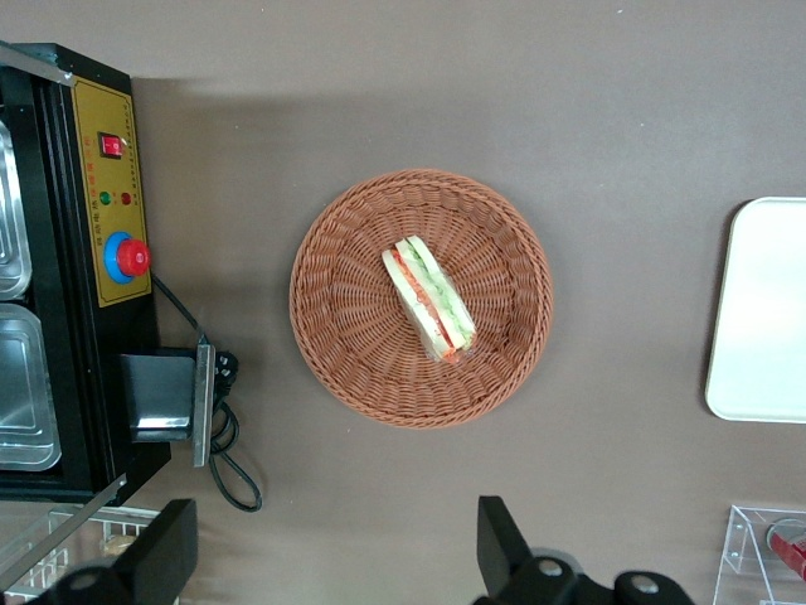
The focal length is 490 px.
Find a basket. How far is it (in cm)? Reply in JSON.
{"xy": [340, 328], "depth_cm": 60.0}
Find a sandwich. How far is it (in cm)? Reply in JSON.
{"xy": [430, 299], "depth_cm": 50.3}
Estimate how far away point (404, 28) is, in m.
0.539
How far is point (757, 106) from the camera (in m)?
0.527
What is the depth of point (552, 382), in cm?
60.7
